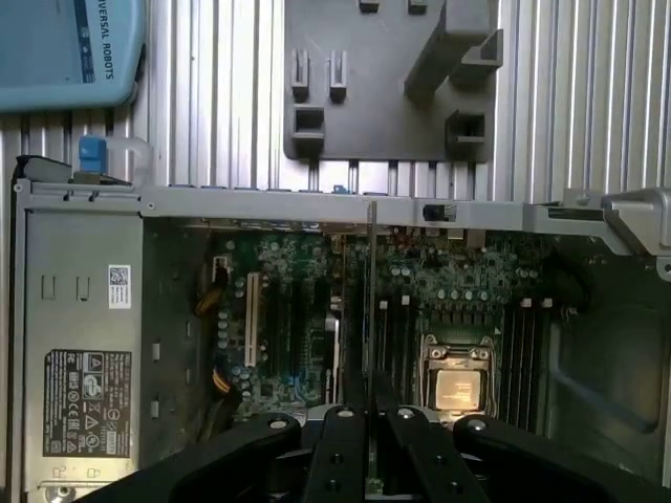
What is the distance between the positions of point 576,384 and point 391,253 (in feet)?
0.661

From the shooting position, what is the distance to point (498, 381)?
1.317 feet

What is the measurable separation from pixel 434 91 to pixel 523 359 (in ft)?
0.897

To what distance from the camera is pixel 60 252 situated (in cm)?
23.7

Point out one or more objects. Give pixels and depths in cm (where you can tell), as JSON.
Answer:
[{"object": "processor socket", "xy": [457, 384], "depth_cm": 39.3}, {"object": "ram", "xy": [371, 283]}, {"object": "blue pendant", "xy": [63, 51], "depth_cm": 36.4}, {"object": "motherboard", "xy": [293, 303], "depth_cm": 38.7}]

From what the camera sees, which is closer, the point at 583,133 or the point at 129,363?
the point at 129,363

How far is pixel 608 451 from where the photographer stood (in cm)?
31.6

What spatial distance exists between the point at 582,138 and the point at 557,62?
0.082 meters

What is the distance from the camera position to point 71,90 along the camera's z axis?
366mm

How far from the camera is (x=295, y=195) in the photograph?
0.237 m

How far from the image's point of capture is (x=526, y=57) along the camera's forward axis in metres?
0.414

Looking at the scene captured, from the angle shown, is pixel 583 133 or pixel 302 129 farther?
pixel 583 133

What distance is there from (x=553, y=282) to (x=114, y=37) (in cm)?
46.5

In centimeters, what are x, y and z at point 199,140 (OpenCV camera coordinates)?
(-13.1, -11.2, 40.0)

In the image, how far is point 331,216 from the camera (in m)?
0.239

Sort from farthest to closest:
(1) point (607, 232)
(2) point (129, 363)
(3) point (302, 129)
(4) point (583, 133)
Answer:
(4) point (583, 133) > (3) point (302, 129) > (1) point (607, 232) > (2) point (129, 363)

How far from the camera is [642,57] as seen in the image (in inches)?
16.52

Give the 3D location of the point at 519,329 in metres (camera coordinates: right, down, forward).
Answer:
(0.180, 0.071, 0.399)
